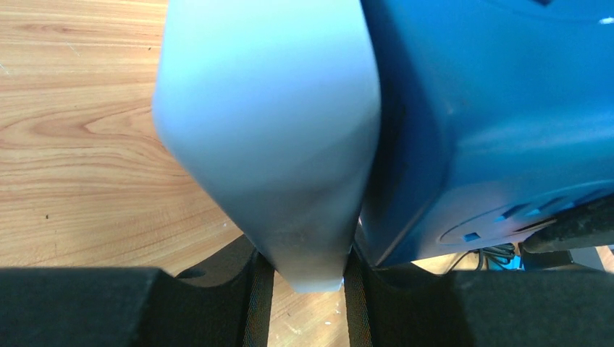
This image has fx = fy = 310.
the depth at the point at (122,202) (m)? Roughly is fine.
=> Roughly 0.17 m.
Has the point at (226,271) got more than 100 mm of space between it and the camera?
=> No
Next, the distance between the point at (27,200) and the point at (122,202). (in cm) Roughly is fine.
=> About 4 cm, straight-line.
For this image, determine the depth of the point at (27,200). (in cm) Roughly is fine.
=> The depth is 15 cm.
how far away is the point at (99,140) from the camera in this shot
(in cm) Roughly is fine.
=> Maybe 17 cm.
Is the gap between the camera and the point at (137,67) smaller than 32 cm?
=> Yes
